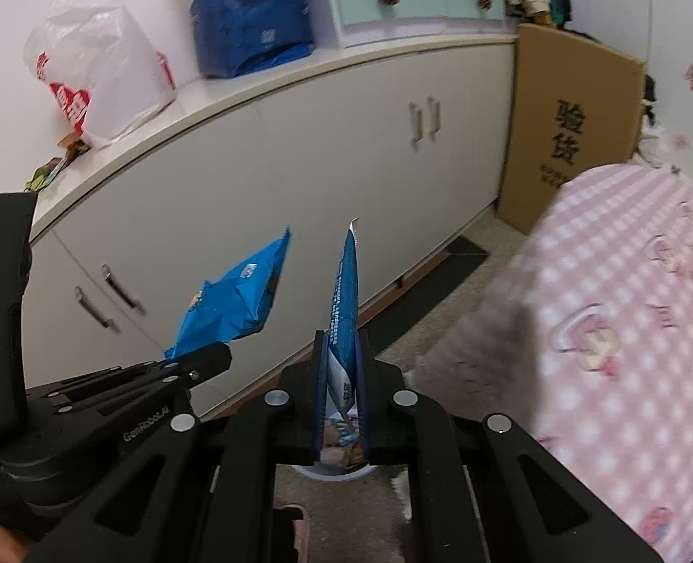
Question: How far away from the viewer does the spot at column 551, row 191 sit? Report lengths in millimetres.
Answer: 902 millimetres

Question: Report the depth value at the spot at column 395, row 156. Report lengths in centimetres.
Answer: 66.4 centimetres

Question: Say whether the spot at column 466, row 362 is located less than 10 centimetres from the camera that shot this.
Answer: no

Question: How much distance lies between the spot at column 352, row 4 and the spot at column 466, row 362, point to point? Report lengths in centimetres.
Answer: 70.2 centimetres

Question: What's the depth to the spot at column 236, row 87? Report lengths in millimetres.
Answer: 407 millimetres

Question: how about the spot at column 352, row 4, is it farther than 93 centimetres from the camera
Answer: no

